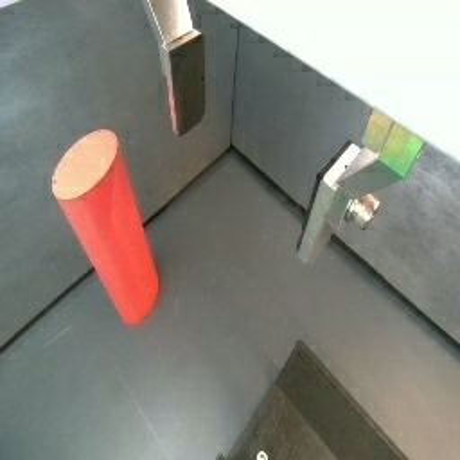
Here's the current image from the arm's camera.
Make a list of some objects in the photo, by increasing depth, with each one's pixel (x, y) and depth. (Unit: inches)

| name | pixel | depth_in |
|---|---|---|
| red wooden cylinder | [90, 184] | 7.1 |
| black plastic tray | [308, 414] | 9.7 |

